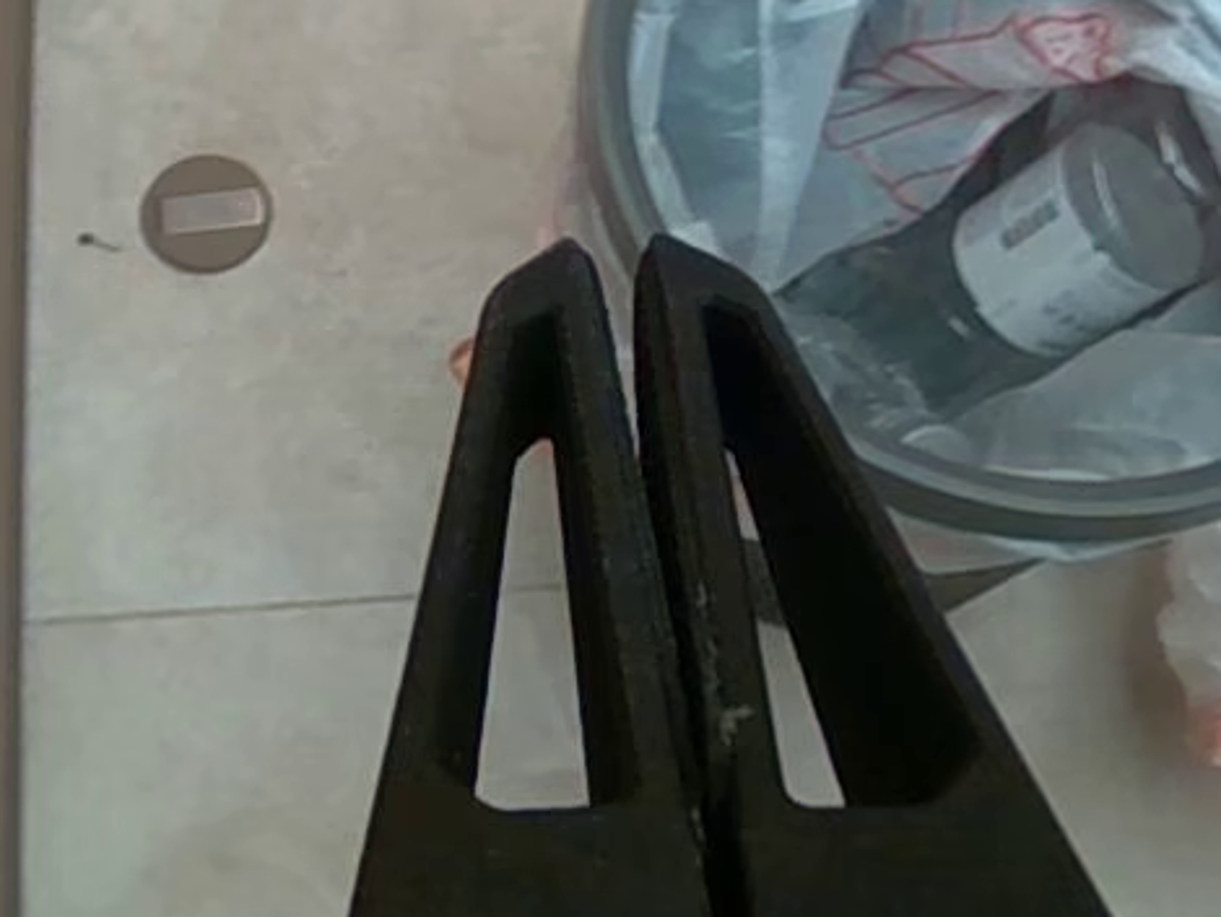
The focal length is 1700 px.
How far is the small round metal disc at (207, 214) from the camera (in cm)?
75.4
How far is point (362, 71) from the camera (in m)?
0.80
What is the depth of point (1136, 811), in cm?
69.2
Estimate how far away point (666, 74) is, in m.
0.51
